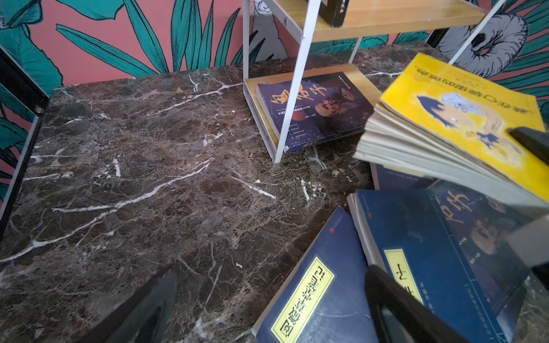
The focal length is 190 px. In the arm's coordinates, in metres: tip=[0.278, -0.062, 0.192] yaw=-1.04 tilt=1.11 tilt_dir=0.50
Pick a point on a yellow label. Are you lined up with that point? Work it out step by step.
Yellow label: pixel (292, 319)
Where the gripper would land if it went straight down: (258, 303)
Error right in the image ≈ 0.037 m
Error up in the image ≈ -0.016 m
Image right, in the arm's axes = (cos(yaw), sin(yaw)) = (cos(-1.04), sin(-1.04)) = (0.506, -0.862)
Image up, in the arm's axes = (-sin(yaw), cos(yaw)) = (0.862, 0.506)
Move = error right × image right + error up × image up = 0.037 × (0.506, -0.862) + (-0.016) × (0.862, 0.506) = (0.005, -0.040) m
New position = tip + move = (0.278, -0.062) + (0.005, -0.040) = (0.283, -0.102) m
Distance to move = √(0.005² + (-0.040)²) = 0.040 m
Lined up (within 0.02 m)? 0.040 ≥ 0.02, so no
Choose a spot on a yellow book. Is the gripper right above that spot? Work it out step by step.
Yellow book: pixel (445, 117)
Where the gripper would land if it went straight down: (258, 303)
Error right in the image ≈ 0.166 m
Error up in the image ≈ 0.123 m
Image right, in the arm's axes = (cos(yaw), sin(yaw)) = (cos(-1.04), sin(-1.04)) = (0.506, -0.862)
Image up, in the arm's axes = (-sin(yaw), cos(yaw)) = (0.862, 0.506)
Move = error right × image right + error up × image up = 0.166 × (0.506, -0.862) + 0.123 × (0.862, 0.506) = (0.190, -0.081) m
New position = tip + move = (0.278, -0.062) + (0.190, -0.081) = (0.468, -0.143) m
Distance to move = √(0.190² + (-0.081)²) = 0.207 m
Lined up (within 0.02 m)? 0.207 ≥ 0.02, so no
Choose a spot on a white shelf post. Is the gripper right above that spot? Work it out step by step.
White shelf post: pixel (296, 77)
Where the gripper would land if it went straight down: (258, 303)
Error right in the image ≈ 0.035 m
Error up in the image ≈ 0.193 m
Image right, in the arm's axes = (cos(yaw), sin(yaw)) = (cos(-1.04), sin(-1.04)) = (0.506, -0.862)
Image up, in the arm's axes = (-sin(yaw), cos(yaw)) = (0.862, 0.506)
Move = error right × image right + error up × image up = 0.035 × (0.506, -0.862) + 0.193 × (0.862, 0.506) = (0.184, 0.067) m
New position = tip + move = (0.278, -0.062) + (0.184, 0.067) = (0.462, 0.005) m
Distance to move = √(0.184² + 0.067²) = 0.196 m
Lined up (within 0.02 m)? 0.196 ≥ 0.02, so no
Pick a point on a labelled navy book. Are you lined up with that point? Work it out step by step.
Labelled navy book: pixel (332, 110)
Where the gripper would land if it went straight down: (258, 303)
Error right in the image ≈ 0.136 m
Error up in the image ≈ 0.284 m
Image right, in the arm's axes = (cos(yaw), sin(yaw)) = (cos(-1.04), sin(-1.04)) = (0.506, -0.862)
Image up, in the arm's axes = (-sin(yaw), cos(yaw)) = (0.862, 0.506)
Move = error right × image right + error up × image up = 0.136 × (0.506, -0.862) + 0.284 × (0.862, 0.506) = (0.314, 0.026) m
New position = tip + move = (0.278, -0.062) + (0.314, 0.026) = (0.592, -0.036) m
Distance to move = √(0.314² + 0.026²) = 0.315 m
Lined up (within 0.02 m)? 0.315 ≥ 0.02, so no
